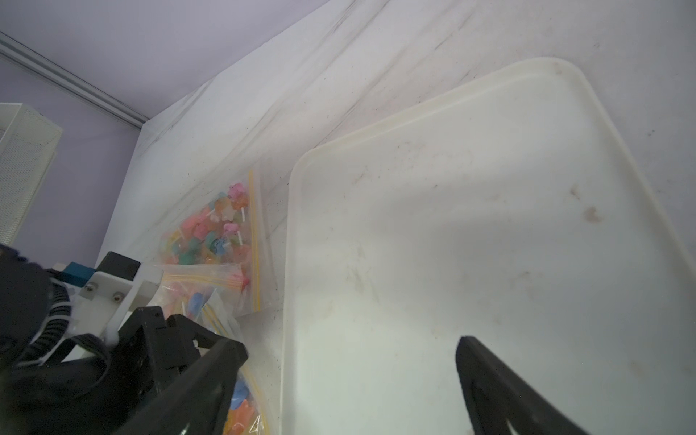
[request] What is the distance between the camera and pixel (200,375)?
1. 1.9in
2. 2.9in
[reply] 2.
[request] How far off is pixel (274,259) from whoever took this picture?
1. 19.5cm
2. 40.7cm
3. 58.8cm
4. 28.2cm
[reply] 4.
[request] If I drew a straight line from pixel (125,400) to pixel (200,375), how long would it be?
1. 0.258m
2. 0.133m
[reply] 2.
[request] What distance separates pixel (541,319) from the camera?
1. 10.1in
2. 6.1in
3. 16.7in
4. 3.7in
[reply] 2.
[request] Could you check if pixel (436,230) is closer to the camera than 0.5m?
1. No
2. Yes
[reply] 2.
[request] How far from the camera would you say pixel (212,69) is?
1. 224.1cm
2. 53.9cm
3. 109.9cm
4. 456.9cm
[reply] 2.
